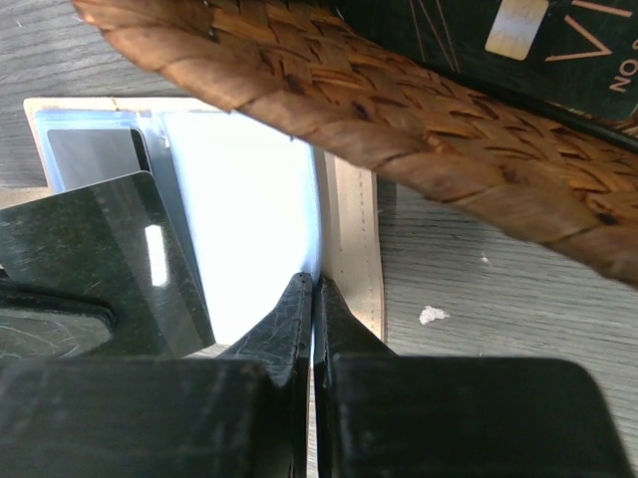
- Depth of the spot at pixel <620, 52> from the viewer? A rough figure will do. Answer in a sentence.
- The z-distance from the camera to the spot at pixel <620, 52> is 3 inches.
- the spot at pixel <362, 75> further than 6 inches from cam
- Nope.
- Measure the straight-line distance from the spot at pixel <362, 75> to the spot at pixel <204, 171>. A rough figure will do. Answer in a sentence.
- Measured point to point, the spot at pixel <362, 75> and the spot at pixel <204, 171> are 4 inches apart.
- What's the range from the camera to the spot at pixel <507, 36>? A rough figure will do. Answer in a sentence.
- The depth of the spot at pixel <507, 36> is 3 inches.
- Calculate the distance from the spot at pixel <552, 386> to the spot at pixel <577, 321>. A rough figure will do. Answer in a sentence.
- The estimated distance from the spot at pixel <577, 321> to the spot at pixel <552, 386> is 4 inches.
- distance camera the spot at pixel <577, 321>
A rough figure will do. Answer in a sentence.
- The distance between the lens and the spot at pixel <577, 321> is 5 inches.
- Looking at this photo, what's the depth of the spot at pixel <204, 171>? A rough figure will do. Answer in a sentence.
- The spot at pixel <204, 171> has a depth from the camera of 6 inches.
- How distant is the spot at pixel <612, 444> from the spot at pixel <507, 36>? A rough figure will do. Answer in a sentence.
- Between the spot at pixel <507, 36> and the spot at pixel <612, 444>, the distance is 3 inches.
